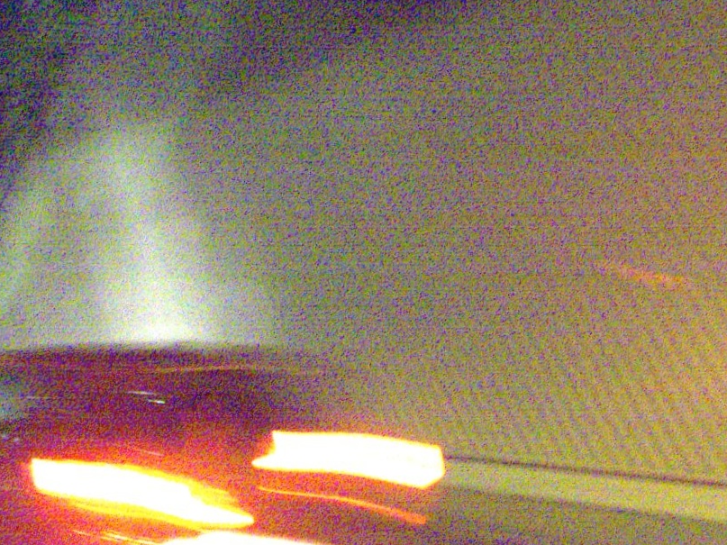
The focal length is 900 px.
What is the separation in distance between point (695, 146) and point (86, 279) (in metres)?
8.27

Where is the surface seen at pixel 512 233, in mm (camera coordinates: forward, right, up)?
(6938, 1160, 291)

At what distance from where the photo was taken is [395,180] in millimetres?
7812

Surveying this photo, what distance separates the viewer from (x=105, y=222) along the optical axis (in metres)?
11.5

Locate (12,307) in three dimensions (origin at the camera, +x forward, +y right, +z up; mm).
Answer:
(13655, -5119, -526)

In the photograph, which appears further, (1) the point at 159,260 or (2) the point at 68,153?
(2) the point at 68,153

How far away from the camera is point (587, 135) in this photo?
21.2ft

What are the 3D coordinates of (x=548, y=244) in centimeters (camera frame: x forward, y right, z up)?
(669, 140, 21)

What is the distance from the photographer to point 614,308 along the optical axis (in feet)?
20.4

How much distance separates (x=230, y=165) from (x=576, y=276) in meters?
4.39

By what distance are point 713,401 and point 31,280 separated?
10.2m

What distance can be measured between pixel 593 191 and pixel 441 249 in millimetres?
1487

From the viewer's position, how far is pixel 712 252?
226 inches

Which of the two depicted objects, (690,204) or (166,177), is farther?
(166,177)

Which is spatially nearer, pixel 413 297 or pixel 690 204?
pixel 690 204

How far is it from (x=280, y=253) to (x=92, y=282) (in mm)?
3844

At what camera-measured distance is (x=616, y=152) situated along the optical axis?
626 centimetres

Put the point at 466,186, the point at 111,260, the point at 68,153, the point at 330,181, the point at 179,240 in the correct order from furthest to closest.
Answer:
the point at 68,153 → the point at 111,260 → the point at 179,240 → the point at 330,181 → the point at 466,186

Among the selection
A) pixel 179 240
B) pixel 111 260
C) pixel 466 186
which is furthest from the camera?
pixel 111 260

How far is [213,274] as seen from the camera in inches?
383

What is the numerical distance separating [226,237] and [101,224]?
108 inches

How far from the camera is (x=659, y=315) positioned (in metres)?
5.99

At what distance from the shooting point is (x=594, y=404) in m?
6.27
